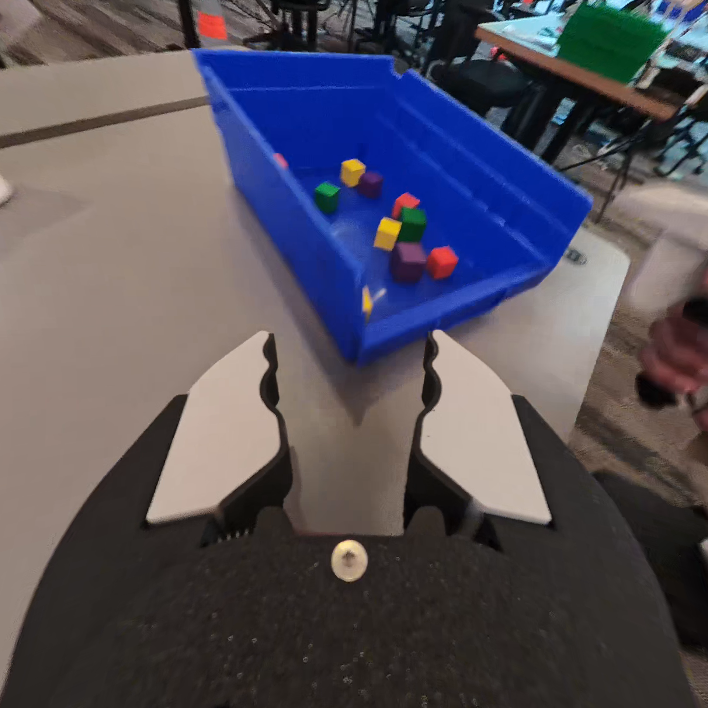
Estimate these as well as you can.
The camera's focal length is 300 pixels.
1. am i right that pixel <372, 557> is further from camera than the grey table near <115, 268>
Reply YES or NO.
NO
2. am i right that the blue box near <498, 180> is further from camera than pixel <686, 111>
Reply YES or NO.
NO
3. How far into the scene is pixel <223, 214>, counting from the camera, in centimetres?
30.2 cm
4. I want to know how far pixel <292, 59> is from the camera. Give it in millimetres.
286 mm
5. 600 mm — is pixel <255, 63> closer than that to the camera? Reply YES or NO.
YES
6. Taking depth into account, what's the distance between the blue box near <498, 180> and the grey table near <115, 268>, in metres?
0.342 m
